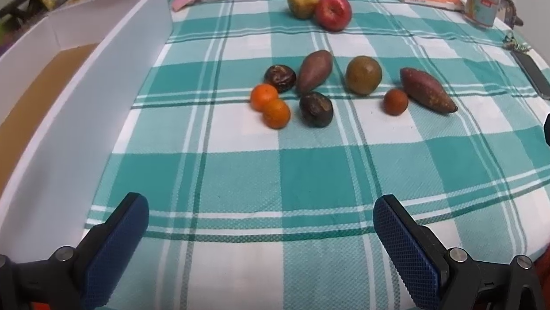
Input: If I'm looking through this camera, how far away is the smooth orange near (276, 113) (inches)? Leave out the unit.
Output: 11.7
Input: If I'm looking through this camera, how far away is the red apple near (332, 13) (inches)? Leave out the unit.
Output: 17.4
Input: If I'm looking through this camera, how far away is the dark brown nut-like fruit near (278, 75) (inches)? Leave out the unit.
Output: 13.5
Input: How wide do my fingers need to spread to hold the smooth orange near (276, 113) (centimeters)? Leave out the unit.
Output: 3.1
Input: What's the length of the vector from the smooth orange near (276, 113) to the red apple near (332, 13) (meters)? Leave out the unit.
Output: 0.254
